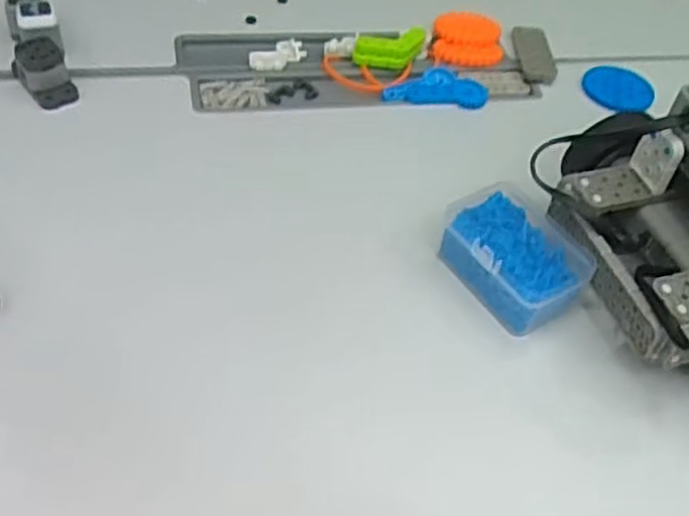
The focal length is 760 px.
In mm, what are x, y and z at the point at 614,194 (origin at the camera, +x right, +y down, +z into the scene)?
(144, -34, 401)

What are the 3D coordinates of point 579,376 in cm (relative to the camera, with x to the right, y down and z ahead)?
(11.9, 6.0, 38.2)

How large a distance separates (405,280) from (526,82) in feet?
0.66

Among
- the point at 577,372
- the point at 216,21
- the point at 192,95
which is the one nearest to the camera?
the point at 577,372

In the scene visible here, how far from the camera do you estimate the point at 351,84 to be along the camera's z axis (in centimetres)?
52.3

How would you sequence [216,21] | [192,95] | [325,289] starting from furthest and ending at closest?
[216,21], [192,95], [325,289]

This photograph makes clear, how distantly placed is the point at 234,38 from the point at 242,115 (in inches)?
3.23

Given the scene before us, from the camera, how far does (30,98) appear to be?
0.48 meters

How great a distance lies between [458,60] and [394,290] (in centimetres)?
21.1

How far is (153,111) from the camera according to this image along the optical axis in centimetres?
48.7

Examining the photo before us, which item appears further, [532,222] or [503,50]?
[503,50]

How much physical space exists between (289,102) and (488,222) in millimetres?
176

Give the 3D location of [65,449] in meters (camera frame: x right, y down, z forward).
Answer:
(-0.139, 0.096, 0.384)

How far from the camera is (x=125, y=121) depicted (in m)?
0.48

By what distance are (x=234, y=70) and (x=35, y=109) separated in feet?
0.42

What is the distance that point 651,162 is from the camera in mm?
399

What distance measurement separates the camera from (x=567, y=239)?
408 mm

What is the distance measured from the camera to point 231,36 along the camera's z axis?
54.8 cm

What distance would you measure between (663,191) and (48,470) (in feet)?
1.13

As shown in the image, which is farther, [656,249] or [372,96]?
[372,96]

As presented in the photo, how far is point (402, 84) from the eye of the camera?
520mm

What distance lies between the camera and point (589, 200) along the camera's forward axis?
395 mm
